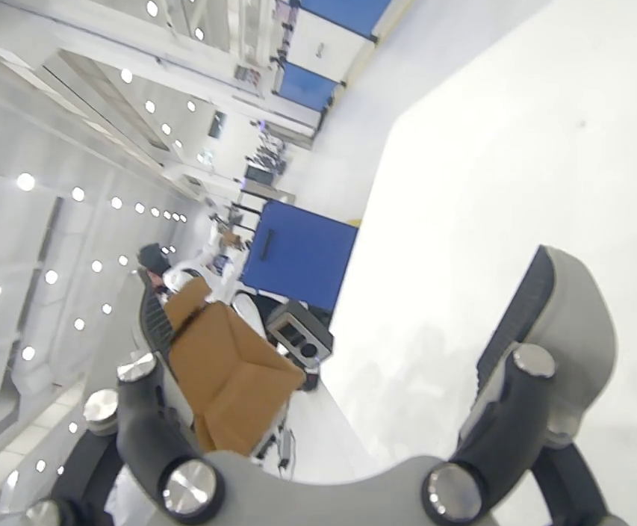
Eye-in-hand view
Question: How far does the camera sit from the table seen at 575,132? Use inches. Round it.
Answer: 12 in

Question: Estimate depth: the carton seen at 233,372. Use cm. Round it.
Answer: 23 cm

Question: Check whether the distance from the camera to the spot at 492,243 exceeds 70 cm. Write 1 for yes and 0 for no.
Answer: 0

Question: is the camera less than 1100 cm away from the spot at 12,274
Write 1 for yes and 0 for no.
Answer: 1

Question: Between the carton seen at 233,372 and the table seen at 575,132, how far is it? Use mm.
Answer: 351 mm

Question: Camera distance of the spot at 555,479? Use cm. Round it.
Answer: 8 cm

